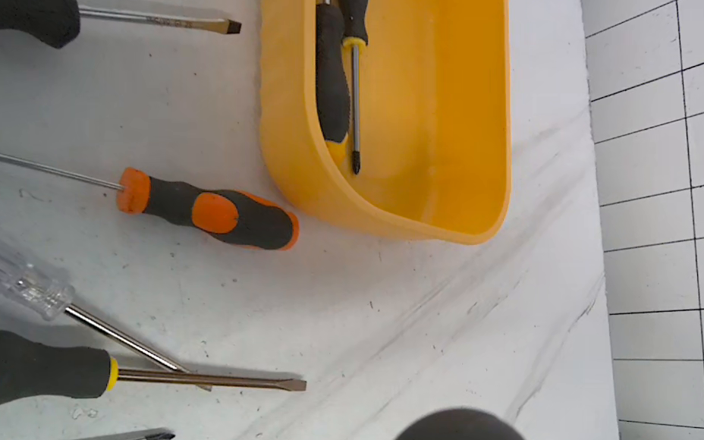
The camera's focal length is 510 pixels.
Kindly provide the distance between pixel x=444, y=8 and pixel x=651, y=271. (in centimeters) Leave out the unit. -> 42.8
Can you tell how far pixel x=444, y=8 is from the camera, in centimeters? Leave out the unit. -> 40.2
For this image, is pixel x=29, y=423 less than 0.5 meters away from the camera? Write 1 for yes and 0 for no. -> 1
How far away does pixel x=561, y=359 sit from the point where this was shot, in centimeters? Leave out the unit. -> 49.6
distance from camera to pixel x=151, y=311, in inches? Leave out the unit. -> 10.1
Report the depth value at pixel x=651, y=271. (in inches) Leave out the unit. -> 23.7
